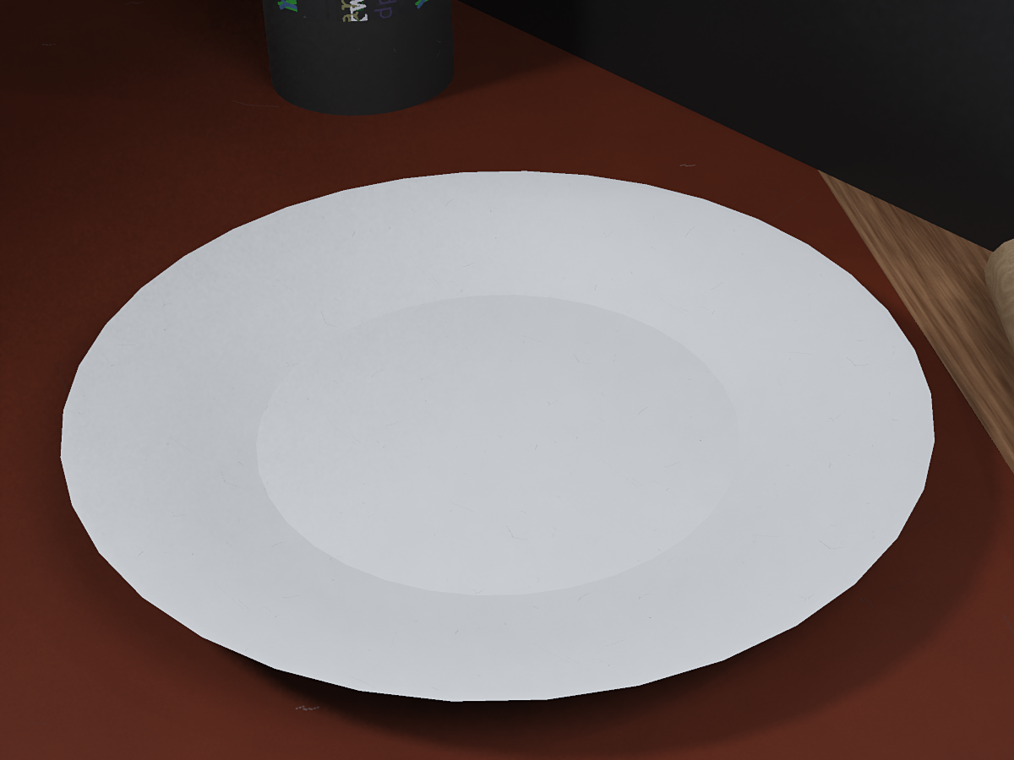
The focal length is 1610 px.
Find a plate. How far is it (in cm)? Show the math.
Location: (497, 436)
Opposite edges: (62, 436), (934, 436)
Size in the image = 934 − 62 = 872 px
Physical size ≈ 23.8 cm
Depth = focal length × physical size ÷ size in the image = 1610 × 23.8 ÷ 872 = 43.9 cm
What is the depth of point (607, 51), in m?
0.66
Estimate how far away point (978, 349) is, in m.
0.50
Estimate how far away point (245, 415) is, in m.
0.47
